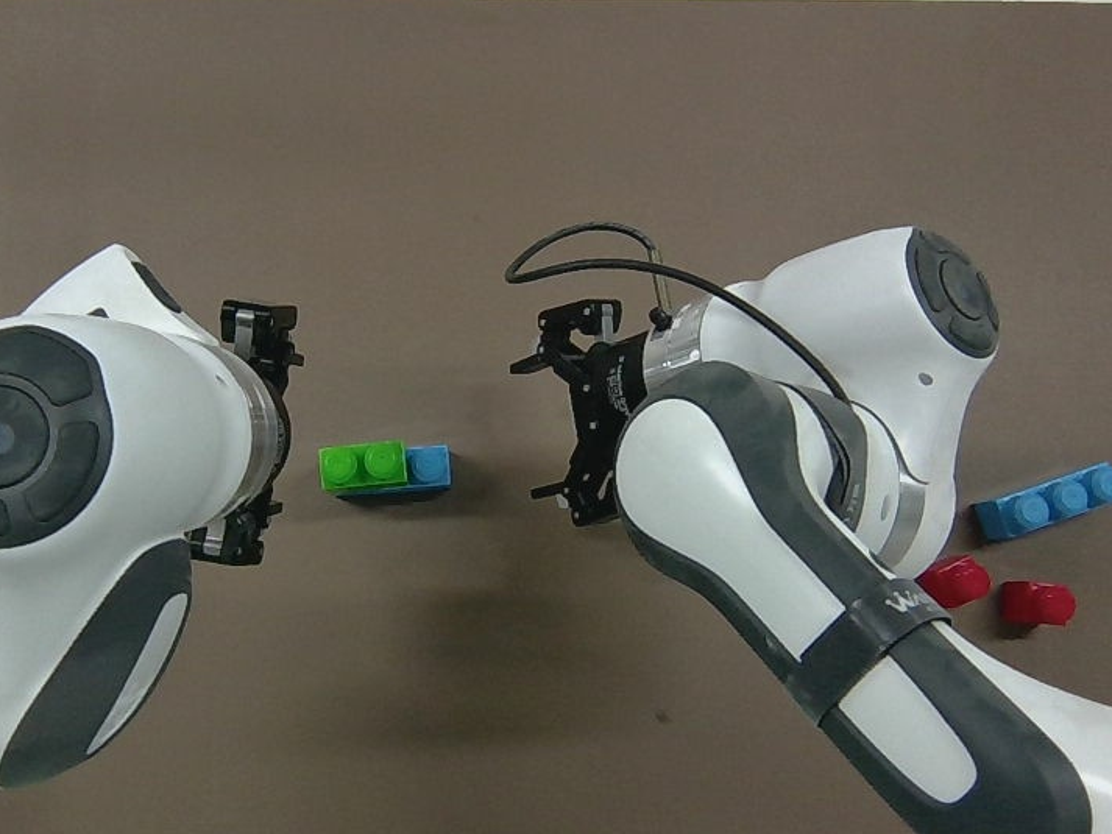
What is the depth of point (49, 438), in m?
0.324
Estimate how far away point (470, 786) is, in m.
0.833
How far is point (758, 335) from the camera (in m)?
0.553
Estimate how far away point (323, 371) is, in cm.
86.7
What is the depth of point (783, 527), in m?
0.435
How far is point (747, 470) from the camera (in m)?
0.449
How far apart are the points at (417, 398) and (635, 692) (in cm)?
29.1
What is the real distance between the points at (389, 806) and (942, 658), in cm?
53.7
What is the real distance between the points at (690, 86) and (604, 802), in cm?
58.5
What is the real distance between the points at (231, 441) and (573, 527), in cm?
45.9
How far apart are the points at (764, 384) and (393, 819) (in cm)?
50.4
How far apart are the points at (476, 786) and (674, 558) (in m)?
0.423
